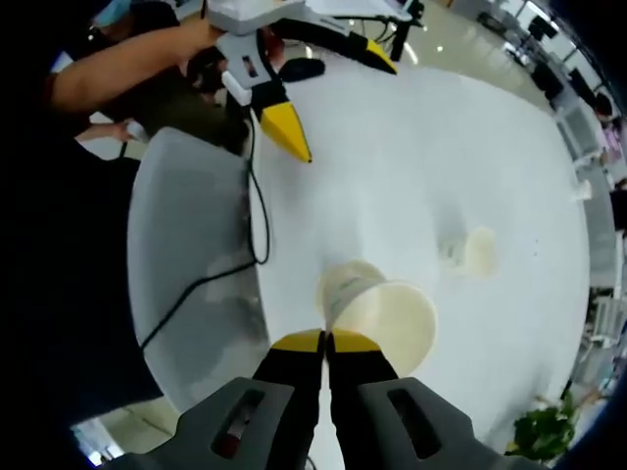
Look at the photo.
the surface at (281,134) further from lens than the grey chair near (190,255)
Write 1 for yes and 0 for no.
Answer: 0
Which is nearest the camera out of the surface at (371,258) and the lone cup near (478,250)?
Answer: lone cup near (478,250)
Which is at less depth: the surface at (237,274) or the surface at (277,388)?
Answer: surface at (277,388)
